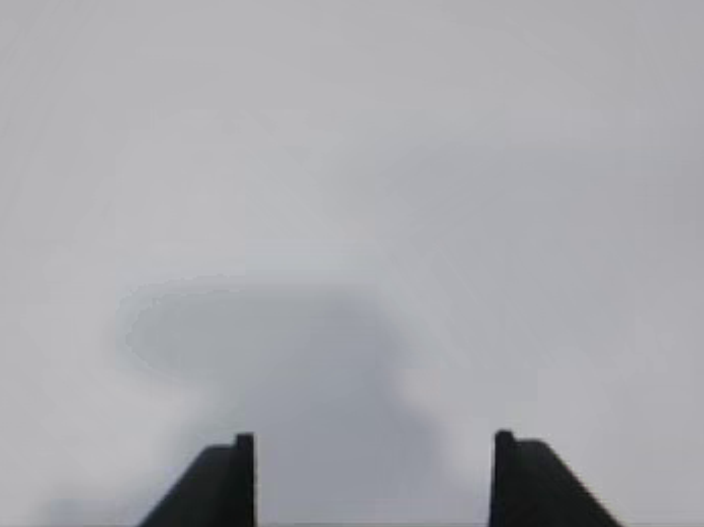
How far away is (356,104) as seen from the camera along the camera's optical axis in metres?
0.451

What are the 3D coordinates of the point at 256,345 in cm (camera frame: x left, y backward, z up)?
(3.5, -36.9, -3.1)

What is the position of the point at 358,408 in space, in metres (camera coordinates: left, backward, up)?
(-0.002, -0.355, -0.052)

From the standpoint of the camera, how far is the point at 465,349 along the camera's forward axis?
0.374 m

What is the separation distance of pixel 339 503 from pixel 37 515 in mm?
98

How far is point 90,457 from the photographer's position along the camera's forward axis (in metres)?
0.339

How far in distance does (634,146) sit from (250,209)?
0.175m

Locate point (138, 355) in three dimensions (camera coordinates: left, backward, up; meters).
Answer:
(0.077, -0.363, -0.034)

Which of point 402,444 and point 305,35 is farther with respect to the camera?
point 305,35

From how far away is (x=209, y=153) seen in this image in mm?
427

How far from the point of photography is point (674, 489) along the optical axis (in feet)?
1.128

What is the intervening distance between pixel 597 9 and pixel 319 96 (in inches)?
6.21

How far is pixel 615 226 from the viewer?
1.366 feet

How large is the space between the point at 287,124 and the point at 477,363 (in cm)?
14.2

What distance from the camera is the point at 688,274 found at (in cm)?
40.3

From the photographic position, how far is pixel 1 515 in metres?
0.324

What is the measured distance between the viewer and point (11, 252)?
389 mm

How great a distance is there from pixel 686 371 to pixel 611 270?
0.052 m

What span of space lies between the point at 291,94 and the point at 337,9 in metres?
0.064
